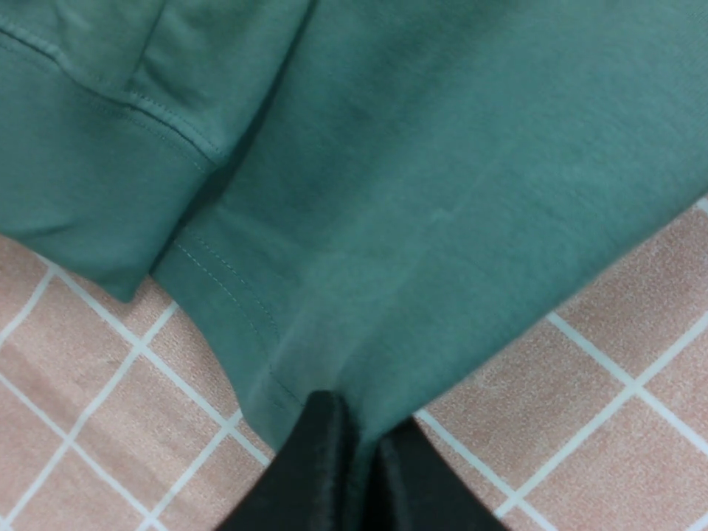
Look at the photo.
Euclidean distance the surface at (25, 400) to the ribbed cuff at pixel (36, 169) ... 3.5 inches
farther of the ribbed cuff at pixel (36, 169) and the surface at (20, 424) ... the surface at (20, 424)
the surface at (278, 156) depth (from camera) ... 7.7 inches
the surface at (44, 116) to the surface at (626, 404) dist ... 7.2 inches
